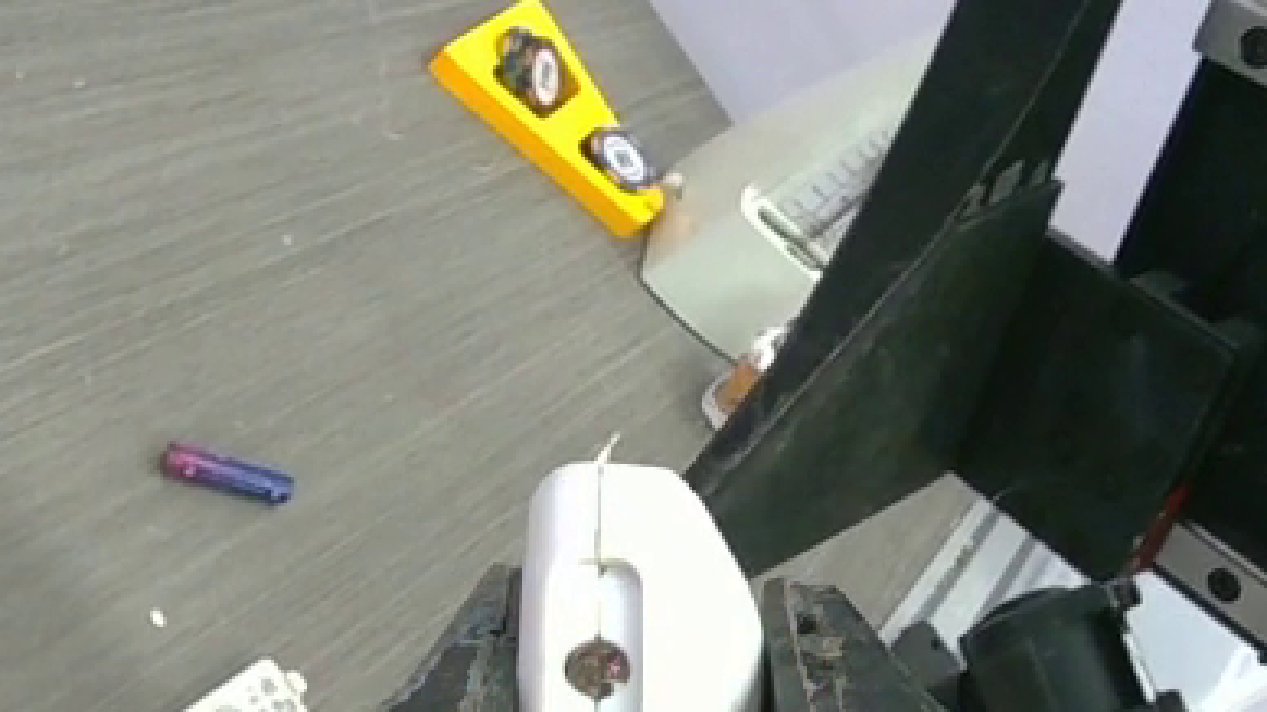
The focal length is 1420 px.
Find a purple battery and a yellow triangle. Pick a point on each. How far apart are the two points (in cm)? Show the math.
Purple battery: at (194, 465), depth: about 46.1 cm
Yellow triangle: at (550, 132), depth: about 68.6 cm
Difference across the image: about 18.1 cm
Depth difference = 68.6 - 46.1 = 22.5 cm
Total distance = sqrt(difference across the image^2 + depth difference^2) = sqrt(18.1^2 + 22.5^2) = 28.9 cm
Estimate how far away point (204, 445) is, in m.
0.476
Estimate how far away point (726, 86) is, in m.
0.864
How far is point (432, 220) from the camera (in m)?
0.616
